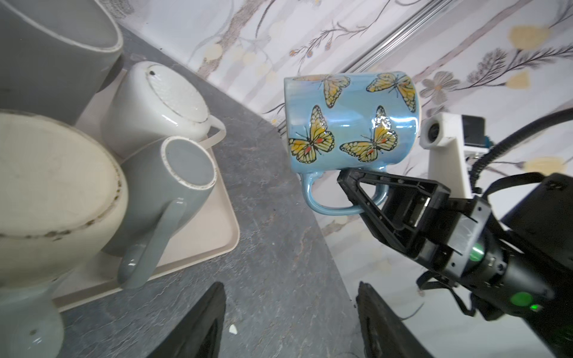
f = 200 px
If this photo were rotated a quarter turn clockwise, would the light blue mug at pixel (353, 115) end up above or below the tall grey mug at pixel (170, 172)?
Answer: below
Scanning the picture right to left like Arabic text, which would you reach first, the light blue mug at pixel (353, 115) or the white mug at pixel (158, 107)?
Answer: the light blue mug
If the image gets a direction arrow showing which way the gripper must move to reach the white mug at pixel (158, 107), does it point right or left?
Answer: left
